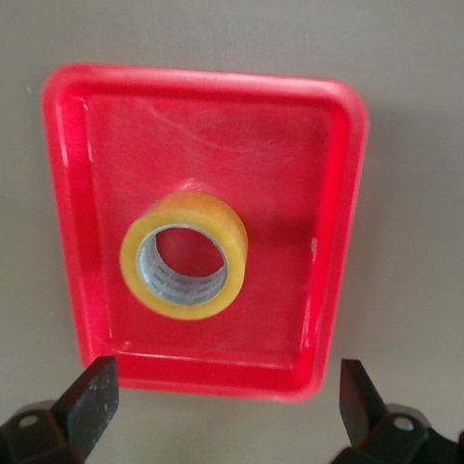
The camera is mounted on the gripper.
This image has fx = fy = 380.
the tape physical width (millimetres): 121
the red tray depth estimate (millimetres): 343
the red tray width (real) (millimetres): 267
the red tray at x=271, y=144–the tape at x=175, y=294 distance (millimetres): 169
